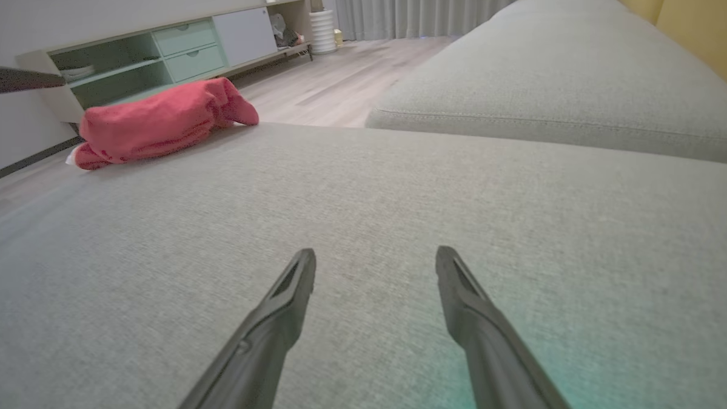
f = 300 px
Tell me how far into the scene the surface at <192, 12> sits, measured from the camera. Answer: Close to 227.8 cm.
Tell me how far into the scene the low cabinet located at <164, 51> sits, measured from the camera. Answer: Close to 189.7 cm.
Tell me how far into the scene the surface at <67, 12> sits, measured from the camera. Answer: Close to 168.2 cm.
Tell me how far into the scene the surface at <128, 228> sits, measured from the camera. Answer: Close to 22.0 cm.
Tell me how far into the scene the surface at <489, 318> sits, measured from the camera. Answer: Close to 7.3 cm.
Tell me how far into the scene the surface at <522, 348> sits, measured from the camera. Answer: Close to 6.4 cm.
